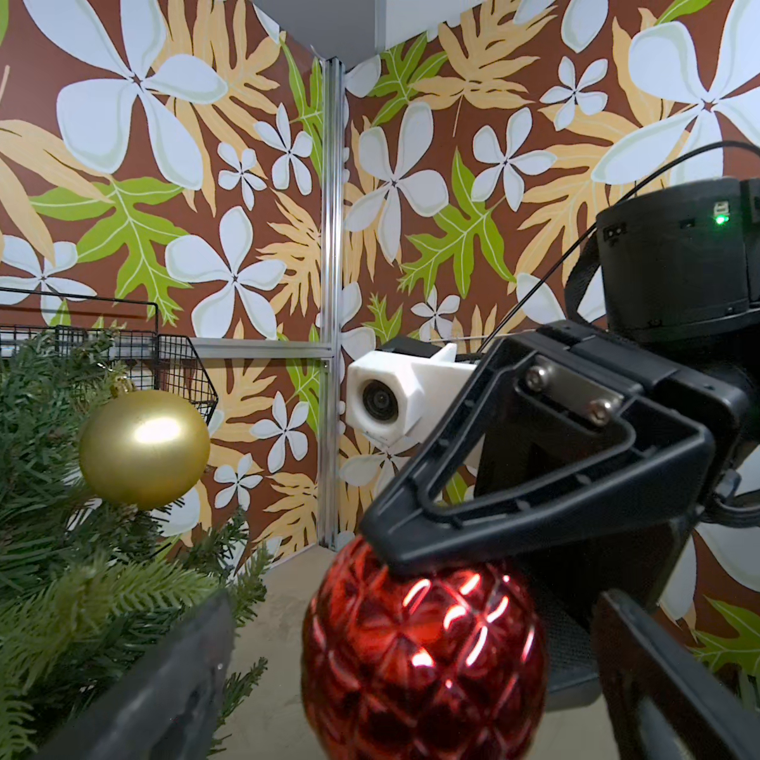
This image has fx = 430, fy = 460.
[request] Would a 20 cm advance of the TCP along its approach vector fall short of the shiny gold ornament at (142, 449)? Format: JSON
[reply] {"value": false}
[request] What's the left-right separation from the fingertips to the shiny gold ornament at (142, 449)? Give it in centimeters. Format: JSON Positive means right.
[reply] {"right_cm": -13.0}
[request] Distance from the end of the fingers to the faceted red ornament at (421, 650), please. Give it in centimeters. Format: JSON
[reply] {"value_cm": 1.6}
